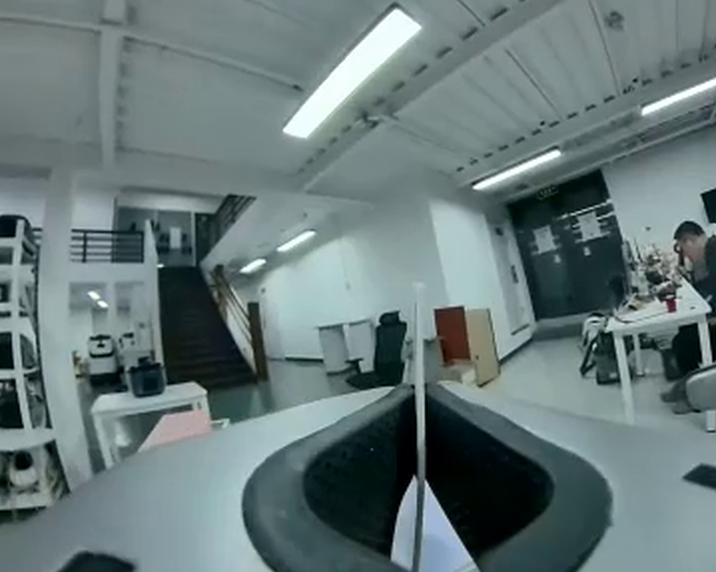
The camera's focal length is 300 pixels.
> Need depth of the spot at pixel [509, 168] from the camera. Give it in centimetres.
311.4 centimetres
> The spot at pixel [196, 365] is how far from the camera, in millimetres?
4376 millimetres
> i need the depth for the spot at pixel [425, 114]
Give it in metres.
2.497 metres
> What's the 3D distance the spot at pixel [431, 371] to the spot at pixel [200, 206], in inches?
178.3 inches
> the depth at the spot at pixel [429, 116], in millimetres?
2519 millimetres
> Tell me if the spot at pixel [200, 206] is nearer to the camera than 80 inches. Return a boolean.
False
